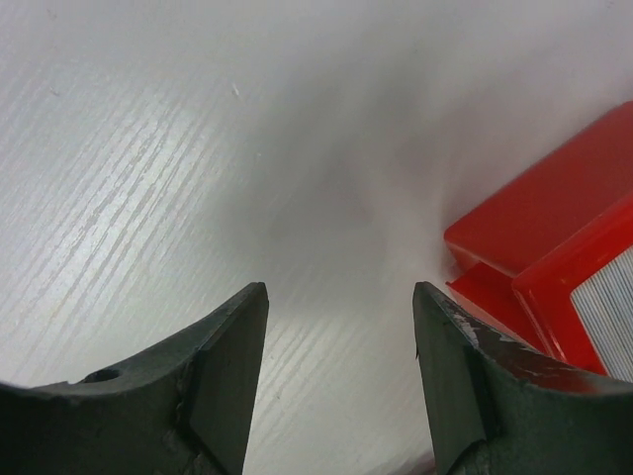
The spot at (x=185, y=379): more than 3.5 centimetres from the lens or not? (yes/no)
=> Yes
distance from camera to the spot at (x=274, y=401)? Report lengths in cm.
=> 18.2 centimetres
Is the spot at (x=511, y=369) nearer to the camera than the spot at (x=535, y=187), or the other way round?
=> The spot at (x=511, y=369)
The spot at (x=470, y=409) and the spot at (x=274, y=401): distance? Report lengths in cm.
=> 11.7 centimetres
the depth at the spot at (x=449, y=208)? Report lengths in cm.
=> 17.5 centimetres
Between the spot at (x=112, y=403) and the spot at (x=470, y=409), which is nearer the lens?
=> The spot at (x=112, y=403)
Give me the direct distance from the spot at (x=535, y=187) to the spot at (x=185, y=379). Report lengths in cm.
=> 13.9 centimetres
